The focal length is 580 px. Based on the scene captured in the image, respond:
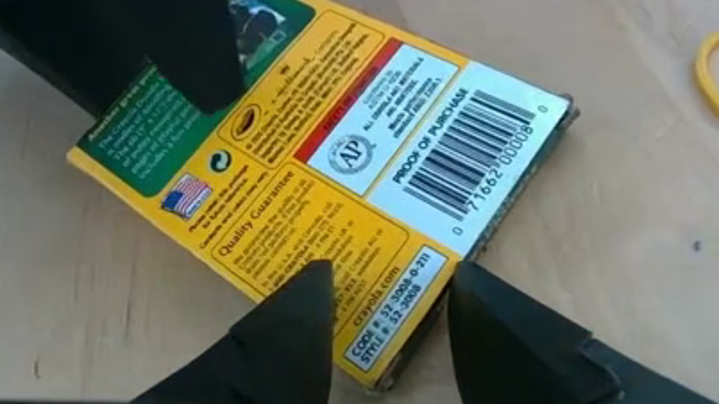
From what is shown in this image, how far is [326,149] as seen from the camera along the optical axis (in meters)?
0.12

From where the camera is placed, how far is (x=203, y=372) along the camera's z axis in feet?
0.21

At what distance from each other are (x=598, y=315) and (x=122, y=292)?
3.88 inches

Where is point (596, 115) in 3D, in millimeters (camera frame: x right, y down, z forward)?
(49, -18, 122)

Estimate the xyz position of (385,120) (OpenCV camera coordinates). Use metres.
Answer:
(0.005, -0.017, 0.120)

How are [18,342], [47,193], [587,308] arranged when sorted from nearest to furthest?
[587,308] < [18,342] < [47,193]

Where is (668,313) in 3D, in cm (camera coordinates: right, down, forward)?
(5.2, 1.9, 9.9)

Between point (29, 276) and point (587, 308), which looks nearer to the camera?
point (587, 308)

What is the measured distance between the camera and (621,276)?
0.10 meters

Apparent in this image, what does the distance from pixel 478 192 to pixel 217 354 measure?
0.194 ft

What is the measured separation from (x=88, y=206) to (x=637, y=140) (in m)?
0.13

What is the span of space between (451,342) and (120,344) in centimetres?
7.0

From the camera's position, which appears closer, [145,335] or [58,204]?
[145,335]

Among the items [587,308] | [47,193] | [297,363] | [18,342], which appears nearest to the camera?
[297,363]

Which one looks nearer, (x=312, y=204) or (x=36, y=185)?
(x=312, y=204)

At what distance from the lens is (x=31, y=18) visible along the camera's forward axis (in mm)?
125

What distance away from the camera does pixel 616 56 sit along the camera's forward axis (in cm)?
12.9

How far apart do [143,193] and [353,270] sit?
5.1 cm

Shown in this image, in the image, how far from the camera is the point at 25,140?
0.17 m

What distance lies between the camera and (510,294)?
0.09 metres

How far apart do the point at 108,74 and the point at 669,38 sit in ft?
0.42

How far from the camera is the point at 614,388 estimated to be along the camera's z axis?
2.49 inches

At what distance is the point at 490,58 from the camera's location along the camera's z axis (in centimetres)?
13.7
